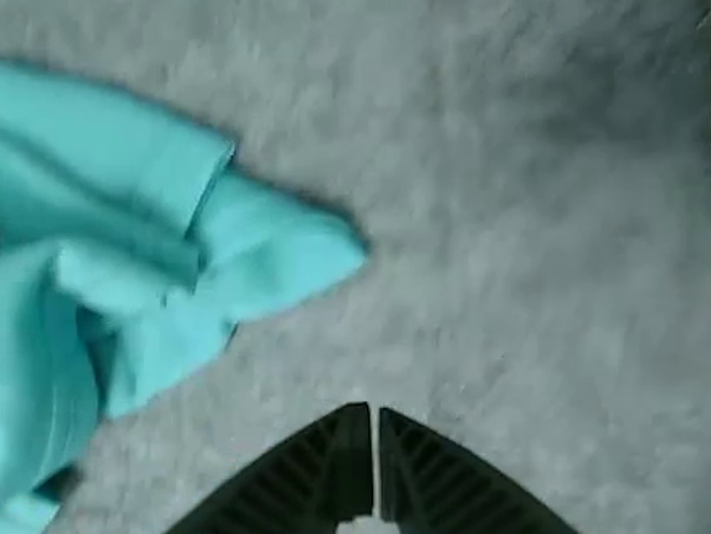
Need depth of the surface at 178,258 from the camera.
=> 19.2 cm
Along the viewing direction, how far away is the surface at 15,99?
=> 19.0 cm
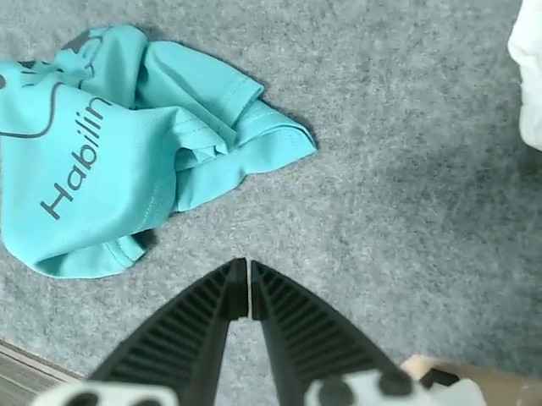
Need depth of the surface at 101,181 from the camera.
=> 19.3 cm
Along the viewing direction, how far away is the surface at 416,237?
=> 20.4 cm
